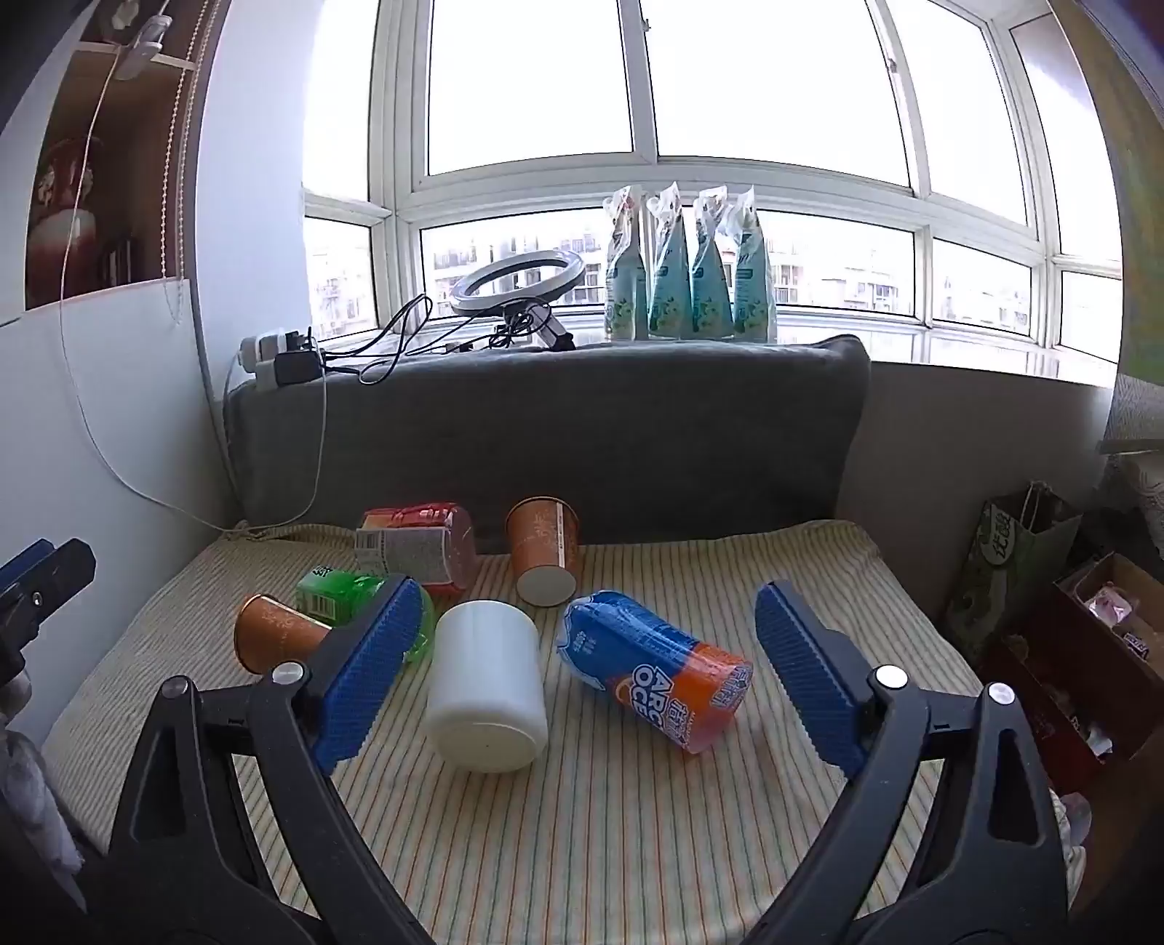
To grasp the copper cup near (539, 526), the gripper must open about 6 centimetres.
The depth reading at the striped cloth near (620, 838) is 18 centimetres.
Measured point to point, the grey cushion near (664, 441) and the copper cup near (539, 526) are 16 centimetres apart.
